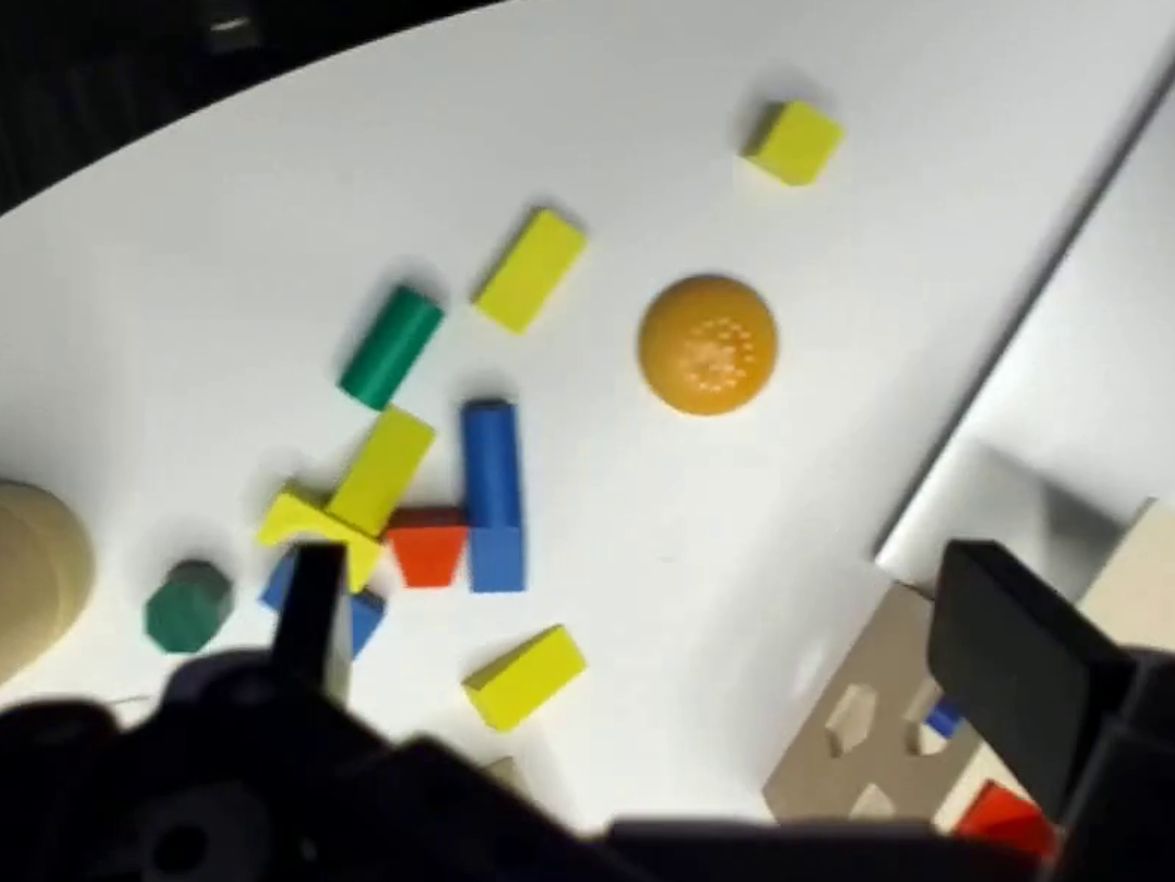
The photo places the box at a depth of 55.3 centimeters.
In camera coordinates, the orange dome has a depth of 54.4 centimeters.
The physical width of the orange dome comes out to 6.9 centimeters.
